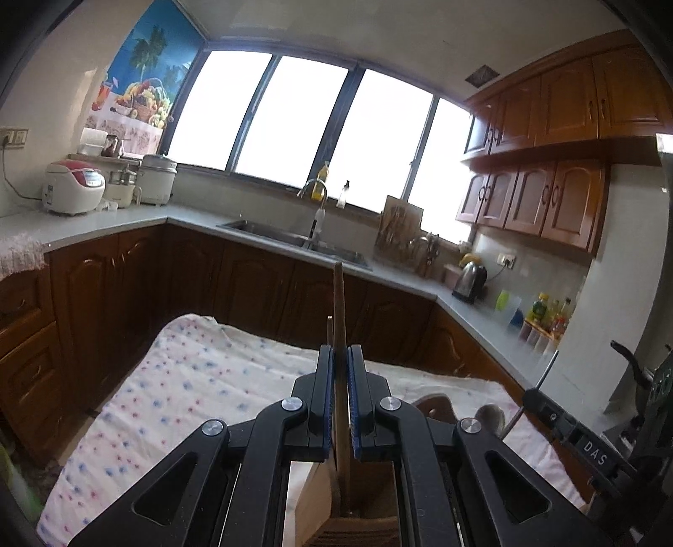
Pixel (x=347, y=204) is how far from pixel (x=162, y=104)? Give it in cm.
168.4
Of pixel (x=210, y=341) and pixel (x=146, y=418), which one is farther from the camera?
pixel (x=210, y=341)
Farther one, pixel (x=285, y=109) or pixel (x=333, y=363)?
pixel (x=285, y=109)
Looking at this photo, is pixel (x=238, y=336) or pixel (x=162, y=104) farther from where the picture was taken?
pixel (x=162, y=104)
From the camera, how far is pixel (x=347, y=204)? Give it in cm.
167.4
